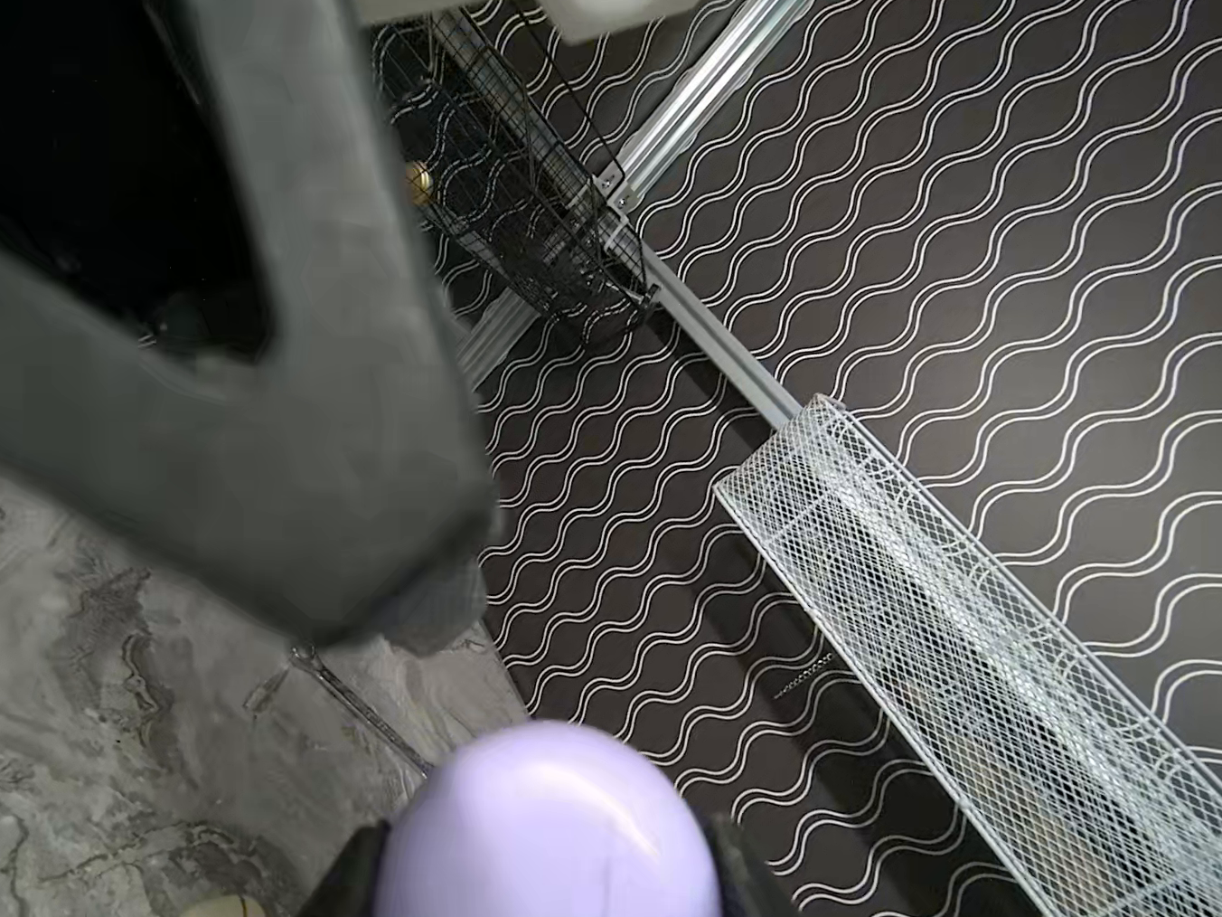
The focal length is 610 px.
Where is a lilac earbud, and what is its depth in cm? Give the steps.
Position in the image: (550, 902)
Edge pixels: (377, 897), (719, 897)
Apparent span = 719 - 377 = 342 px
Physical span ~ 4.6 cm
Distance from the camera = focal length * physical span / apparent span = 610 * 4.6 / 342 = 8.2 cm
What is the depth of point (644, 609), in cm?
65.9
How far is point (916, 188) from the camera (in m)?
0.574
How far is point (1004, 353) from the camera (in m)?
0.523
